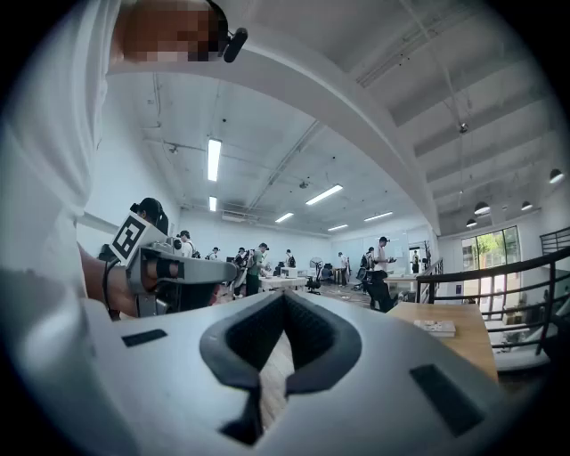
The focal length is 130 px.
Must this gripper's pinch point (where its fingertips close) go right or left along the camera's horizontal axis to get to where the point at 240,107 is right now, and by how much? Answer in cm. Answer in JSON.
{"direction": "left", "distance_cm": 66.2}

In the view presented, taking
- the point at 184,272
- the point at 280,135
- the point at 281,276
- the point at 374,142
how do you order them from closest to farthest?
1. the point at 184,272
2. the point at 374,142
3. the point at 280,135
4. the point at 281,276

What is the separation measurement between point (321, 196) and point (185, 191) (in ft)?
14.317

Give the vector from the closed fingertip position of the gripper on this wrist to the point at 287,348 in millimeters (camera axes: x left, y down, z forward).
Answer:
(-60, 1631, 1372)

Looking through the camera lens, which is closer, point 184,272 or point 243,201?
point 184,272

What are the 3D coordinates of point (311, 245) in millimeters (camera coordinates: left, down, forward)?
(-1338, 904, 6350)

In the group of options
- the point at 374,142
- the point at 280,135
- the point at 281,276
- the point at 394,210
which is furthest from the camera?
the point at 394,210

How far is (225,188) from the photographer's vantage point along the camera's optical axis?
4.047 m

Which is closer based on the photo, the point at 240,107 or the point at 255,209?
the point at 240,107

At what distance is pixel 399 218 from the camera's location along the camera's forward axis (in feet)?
14.991

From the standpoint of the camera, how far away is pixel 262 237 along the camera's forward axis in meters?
5.709

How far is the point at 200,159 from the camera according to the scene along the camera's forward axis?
2.660 m

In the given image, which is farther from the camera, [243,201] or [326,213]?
[326,213]

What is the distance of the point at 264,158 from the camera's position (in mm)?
2838

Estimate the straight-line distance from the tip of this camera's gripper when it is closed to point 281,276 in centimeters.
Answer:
366.0

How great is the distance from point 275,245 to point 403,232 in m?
5.438

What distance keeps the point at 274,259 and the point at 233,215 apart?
2.537 meters

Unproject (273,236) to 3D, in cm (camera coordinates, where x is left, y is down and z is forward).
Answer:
(42.0, 43.5, 588.6)

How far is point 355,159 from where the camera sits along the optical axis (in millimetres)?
2972

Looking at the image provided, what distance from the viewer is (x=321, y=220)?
6.649 metres

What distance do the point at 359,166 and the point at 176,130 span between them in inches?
169.27

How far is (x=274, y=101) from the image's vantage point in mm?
1575

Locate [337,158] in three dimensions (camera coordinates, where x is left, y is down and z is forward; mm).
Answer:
(-1322, -1690, 2981)

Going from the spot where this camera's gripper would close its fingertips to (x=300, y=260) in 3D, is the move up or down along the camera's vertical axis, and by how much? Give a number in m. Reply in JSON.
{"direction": "down", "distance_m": 1.526}

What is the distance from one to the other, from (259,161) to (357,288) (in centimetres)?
573.9

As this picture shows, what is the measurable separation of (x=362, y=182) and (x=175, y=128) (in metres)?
5.006

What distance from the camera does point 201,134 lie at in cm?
200.4
